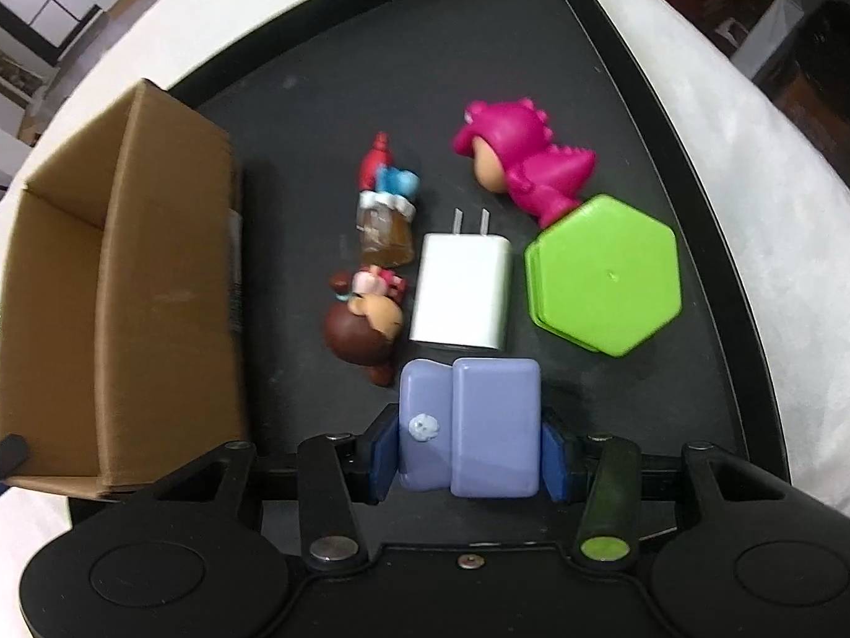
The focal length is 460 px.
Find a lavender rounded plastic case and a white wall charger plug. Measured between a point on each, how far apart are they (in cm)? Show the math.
Lavender rounded plastic case: at (470, 429), depth ~ 11.8 cm
White wall charger plug: at (461, 292), depth ~ 17.8 cm
Offset across the image ~ 3.9 cm
Depth offset = 17.8 - 11.8 = 6.0 cm
Distance = sqrt(offset across the image**2 + depth offset**2) = sqrt(3.9**2 + 6.0**2) = 7.2 cm
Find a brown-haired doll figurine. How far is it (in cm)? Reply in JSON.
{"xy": [365, 317], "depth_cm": 18.0}
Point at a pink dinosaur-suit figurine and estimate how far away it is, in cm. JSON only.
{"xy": [526, 162], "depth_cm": 17.3}
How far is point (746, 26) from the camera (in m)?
0.377
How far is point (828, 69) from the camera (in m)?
0.343
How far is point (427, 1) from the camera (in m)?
0.233
